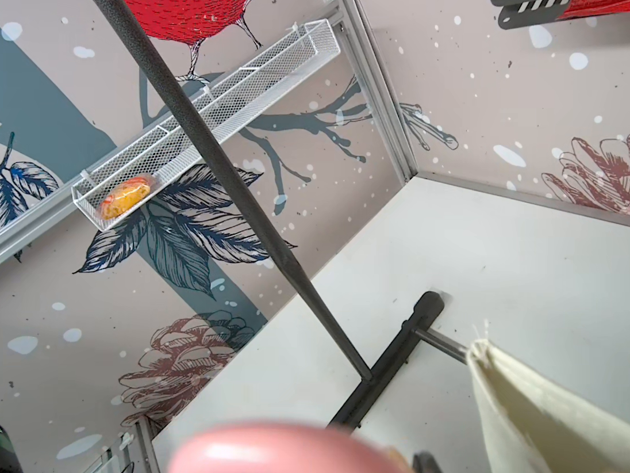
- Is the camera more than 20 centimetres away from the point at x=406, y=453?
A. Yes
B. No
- A. Yes
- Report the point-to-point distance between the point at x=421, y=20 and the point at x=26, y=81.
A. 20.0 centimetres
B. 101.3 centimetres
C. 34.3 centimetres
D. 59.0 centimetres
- D. 59.0 centimetres
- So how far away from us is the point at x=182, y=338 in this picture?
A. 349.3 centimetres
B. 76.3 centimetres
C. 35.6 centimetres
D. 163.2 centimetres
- B. 76.3 centimetres
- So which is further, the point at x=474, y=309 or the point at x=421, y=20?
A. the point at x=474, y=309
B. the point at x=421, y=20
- B. the point at x=421, y=20
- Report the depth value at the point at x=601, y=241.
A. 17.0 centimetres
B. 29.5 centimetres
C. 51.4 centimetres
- C. 51.4 centimetres
